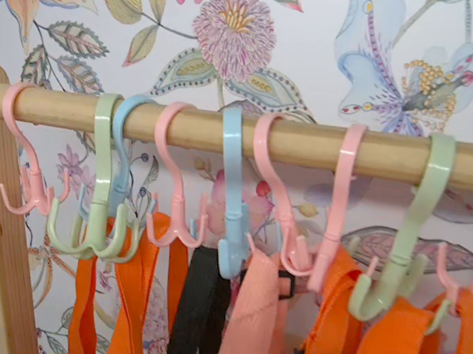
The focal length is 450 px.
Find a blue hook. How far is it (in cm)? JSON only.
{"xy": [234, 245], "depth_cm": 36.5}
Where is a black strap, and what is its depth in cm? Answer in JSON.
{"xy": [207, 290], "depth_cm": 37.9}
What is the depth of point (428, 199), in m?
0.285
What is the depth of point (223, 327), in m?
0.405
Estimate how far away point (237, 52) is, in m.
0.531
